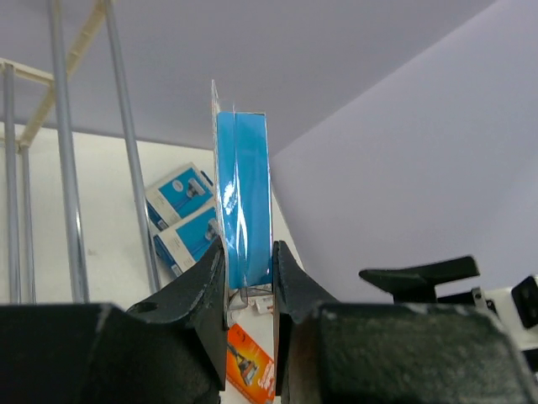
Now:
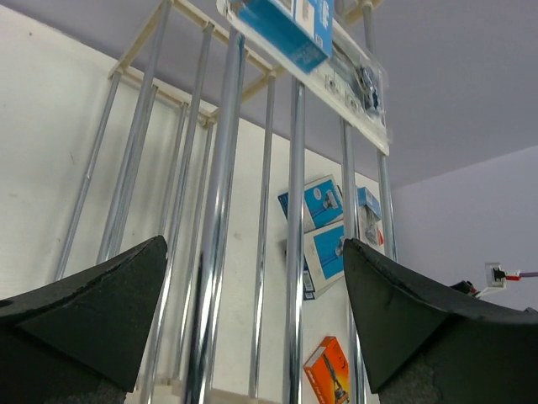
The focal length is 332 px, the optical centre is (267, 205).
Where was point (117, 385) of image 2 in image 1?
on the gripper
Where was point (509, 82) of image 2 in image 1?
[312, 40]
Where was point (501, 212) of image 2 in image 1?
[357, 155]
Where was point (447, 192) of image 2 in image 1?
[313, 148]
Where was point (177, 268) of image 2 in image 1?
hidden
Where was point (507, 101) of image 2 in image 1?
[321, 56]
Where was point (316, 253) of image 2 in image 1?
[182, 245]
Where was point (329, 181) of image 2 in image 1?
[190, 169]
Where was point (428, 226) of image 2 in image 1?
[306, 184]
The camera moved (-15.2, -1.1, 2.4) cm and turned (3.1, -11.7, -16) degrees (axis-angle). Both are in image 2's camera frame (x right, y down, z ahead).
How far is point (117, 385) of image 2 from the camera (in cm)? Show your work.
Same point in image 1: it moves with the camera, so can't triangulate
Depth by eye ≈ 10.0 cm
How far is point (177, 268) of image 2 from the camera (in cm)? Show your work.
Same point in image 1: hidden, so can't triangulate
Depth by eye ≈ 52.0 cm
